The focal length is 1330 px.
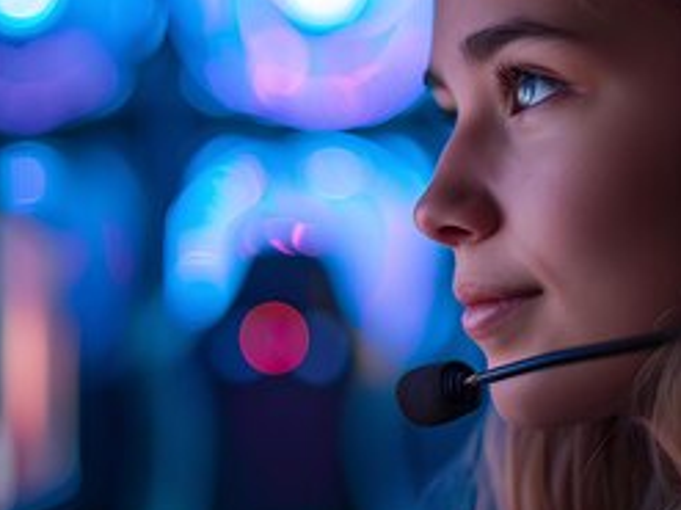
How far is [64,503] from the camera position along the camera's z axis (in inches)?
67.1

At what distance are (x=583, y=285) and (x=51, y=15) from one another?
5.90 ft

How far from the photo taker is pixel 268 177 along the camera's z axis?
2.30m

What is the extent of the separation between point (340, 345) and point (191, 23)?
0.67 m

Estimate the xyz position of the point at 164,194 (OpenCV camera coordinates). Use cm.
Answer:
(-31, -10, 228)

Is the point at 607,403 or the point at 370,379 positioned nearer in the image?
the point at 607,403

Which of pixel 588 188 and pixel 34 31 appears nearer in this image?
pixel 588 188

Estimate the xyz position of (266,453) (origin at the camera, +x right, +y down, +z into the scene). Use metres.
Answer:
(-0.12, 0.31, 2.09)

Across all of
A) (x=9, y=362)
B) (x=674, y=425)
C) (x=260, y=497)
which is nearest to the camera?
(x=674, y=425)

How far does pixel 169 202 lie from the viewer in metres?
2.28

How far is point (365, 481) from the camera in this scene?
210 cm

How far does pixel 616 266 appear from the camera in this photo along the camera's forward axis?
2.35 feet

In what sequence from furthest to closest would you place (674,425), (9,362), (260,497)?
(260,497), (9,362), (674,425)

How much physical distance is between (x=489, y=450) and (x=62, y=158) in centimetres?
145

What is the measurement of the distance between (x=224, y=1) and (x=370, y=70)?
0.94ft

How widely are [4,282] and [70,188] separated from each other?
2.85 ft

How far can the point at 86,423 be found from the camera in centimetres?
222

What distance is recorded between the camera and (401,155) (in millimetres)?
2324

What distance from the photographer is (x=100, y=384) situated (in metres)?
2.23

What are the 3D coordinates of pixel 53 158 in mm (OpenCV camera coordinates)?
(-497, -168, 2279)

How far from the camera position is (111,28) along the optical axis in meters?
2.34

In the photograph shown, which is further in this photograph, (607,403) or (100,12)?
(100,12)

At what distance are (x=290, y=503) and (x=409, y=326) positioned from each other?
0.36 m
